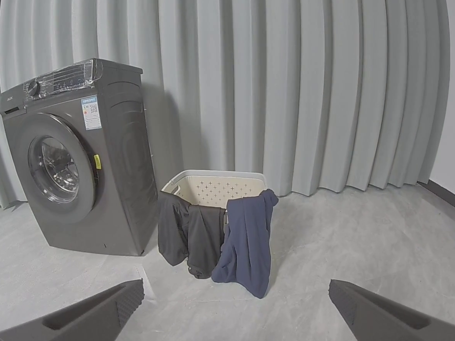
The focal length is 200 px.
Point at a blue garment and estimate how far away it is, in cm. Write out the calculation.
Location: (245, 250)
Opposite edges: (224, 235), (269, 244)
Size in the image = √((269 − 224)² + (244 − 235)²) = 46 px
Actual size ≈ 15.1 cm
Depth = focal length × actual size / size in the image = 200 × 15.1 / 46 = 65.7 cm
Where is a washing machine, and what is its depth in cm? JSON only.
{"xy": [76, 127], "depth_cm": 58.8}
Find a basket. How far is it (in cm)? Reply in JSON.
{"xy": [199, 187], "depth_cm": 90.8}
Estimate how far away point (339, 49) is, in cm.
99.2
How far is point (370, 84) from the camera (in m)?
1.060
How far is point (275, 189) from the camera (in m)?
1.306
